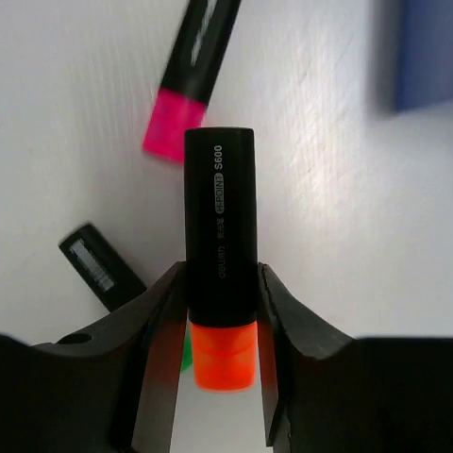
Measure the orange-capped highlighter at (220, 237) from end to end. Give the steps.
Physical size ≈ 10.0 cm
Opposite edges: (218, 128), (224, 390)
Apparent size = √((224 − 218)² + (390 − 128)²) = 262 px
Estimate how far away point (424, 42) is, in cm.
16.8
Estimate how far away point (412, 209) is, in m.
0.216
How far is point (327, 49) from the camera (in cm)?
19.9
